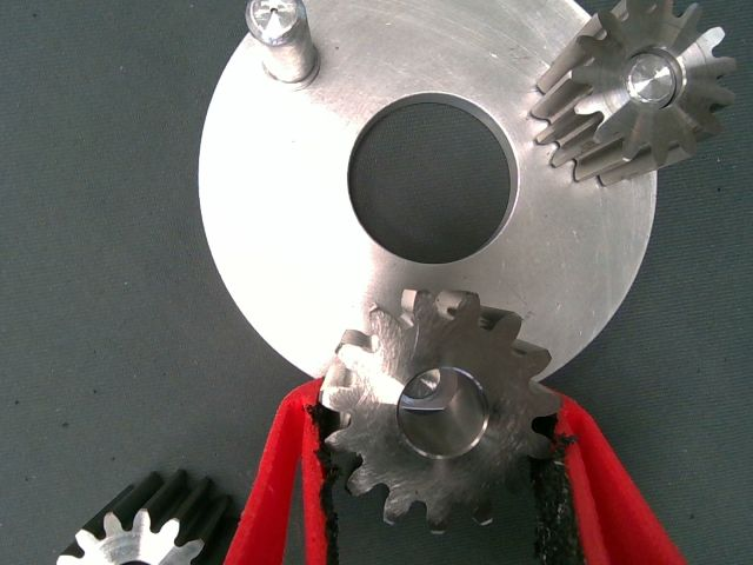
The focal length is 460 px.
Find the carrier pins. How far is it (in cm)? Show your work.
Location: (280, 34)
Endpoints: (263, 44), (310, 32)
Span in pixels = √((310 - 263)² + (44 - 32)²) = 49 px
True span ≈ 1.2 cm
Depth = focal length · true span / span in pixels = 460 · 1.2 / 49 = 11.3 cm
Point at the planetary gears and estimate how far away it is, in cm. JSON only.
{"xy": [438, 424], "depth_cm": 8.2}
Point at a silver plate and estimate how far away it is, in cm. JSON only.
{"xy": [295, 234], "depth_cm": 13.2}
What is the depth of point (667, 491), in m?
0.151
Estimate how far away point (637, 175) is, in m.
0.123
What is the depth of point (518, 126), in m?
0.133
